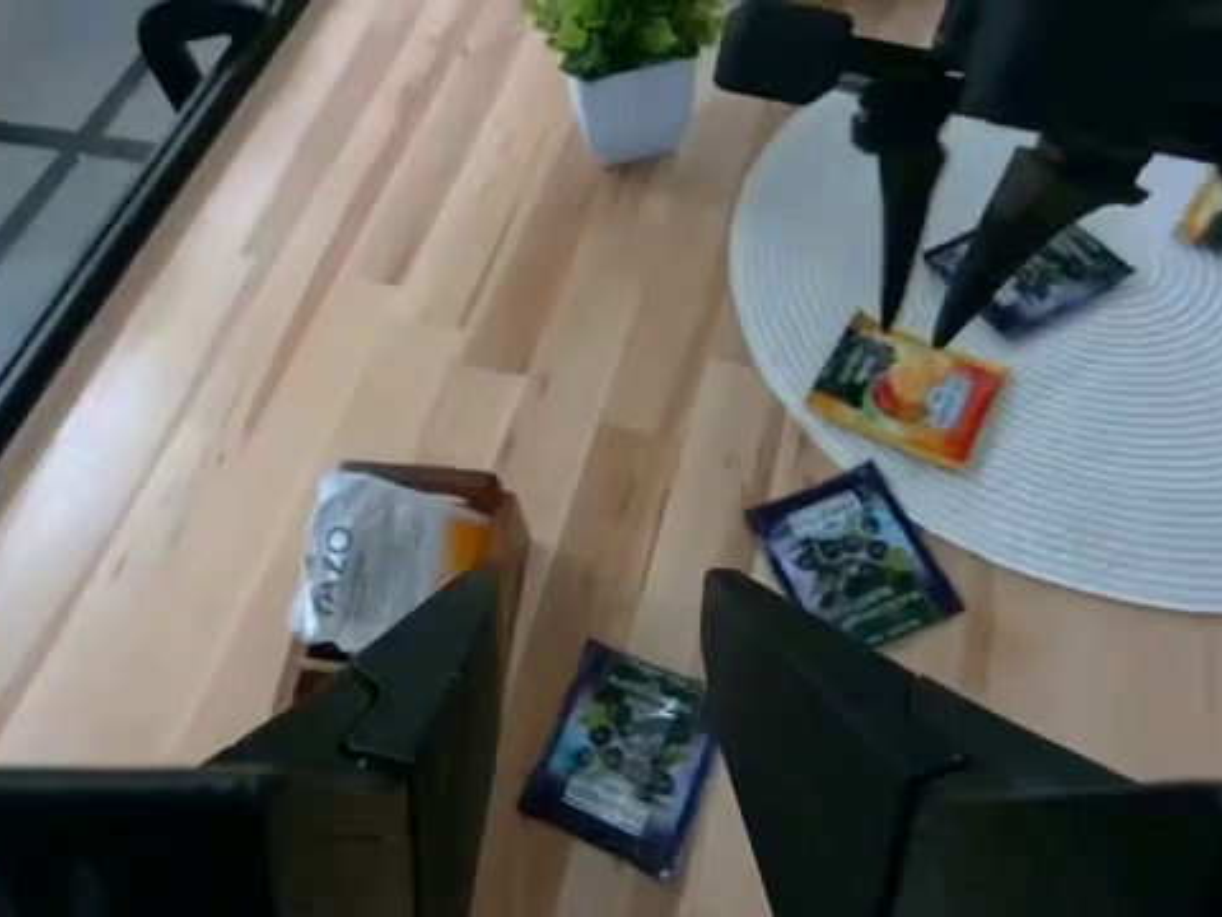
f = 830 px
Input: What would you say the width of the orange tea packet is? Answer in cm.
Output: 7.6
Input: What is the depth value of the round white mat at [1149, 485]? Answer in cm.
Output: 35.8
